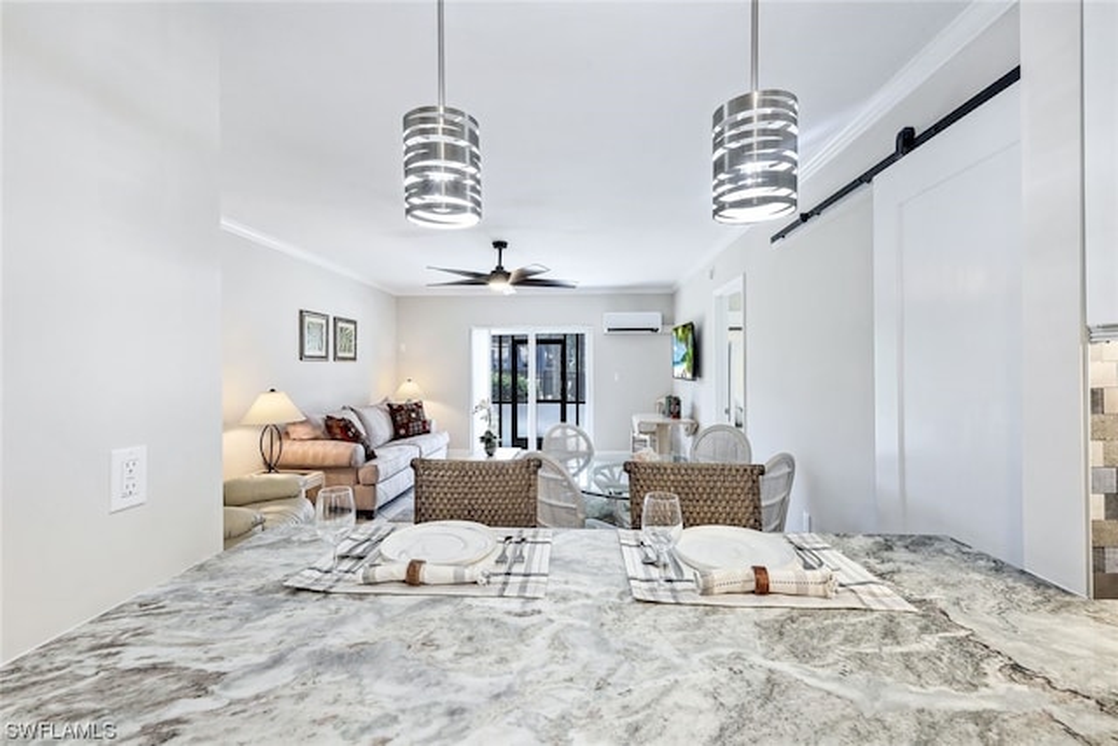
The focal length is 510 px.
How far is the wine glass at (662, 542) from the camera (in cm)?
113.4
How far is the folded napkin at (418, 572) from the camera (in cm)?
104.1
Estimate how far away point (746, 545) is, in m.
1.163
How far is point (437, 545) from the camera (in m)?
1.195
